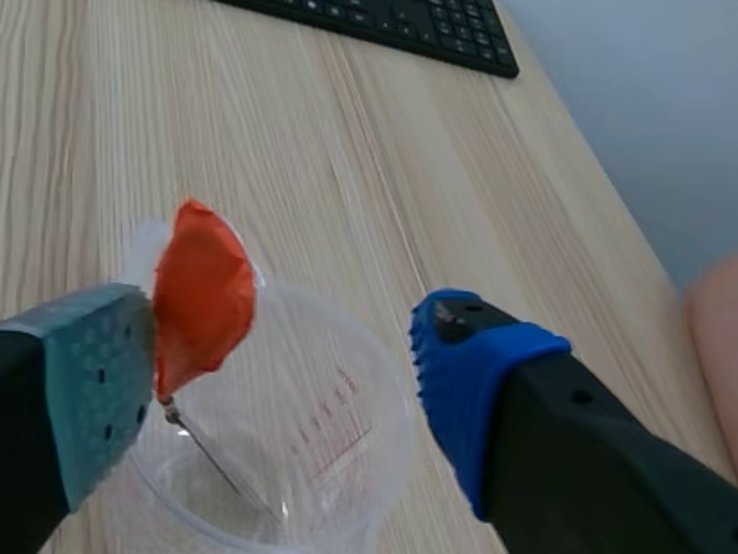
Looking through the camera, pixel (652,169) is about 74.0 centimetres away.
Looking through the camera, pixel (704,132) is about 69.6 centimetres away.
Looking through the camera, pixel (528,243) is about 46.8 centimetres away.
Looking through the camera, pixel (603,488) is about 8.7 centimetres away.
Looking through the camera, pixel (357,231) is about 40.7 centimetres away.
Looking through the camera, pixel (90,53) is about 40.8 centimetres away.
